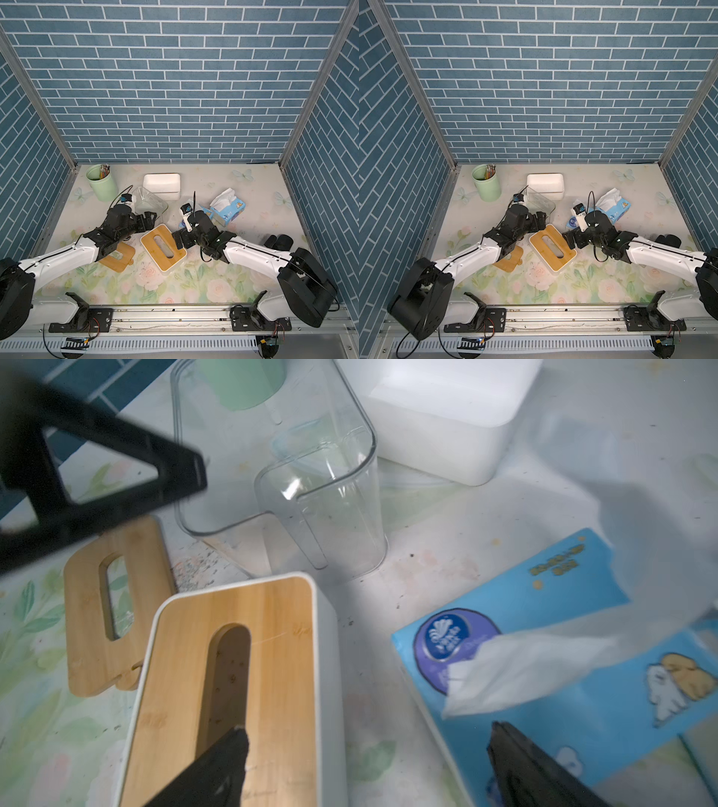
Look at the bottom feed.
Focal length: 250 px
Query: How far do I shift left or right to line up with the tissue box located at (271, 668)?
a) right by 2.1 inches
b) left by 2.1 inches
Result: b
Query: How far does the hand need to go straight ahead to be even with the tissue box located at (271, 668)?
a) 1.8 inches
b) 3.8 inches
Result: a
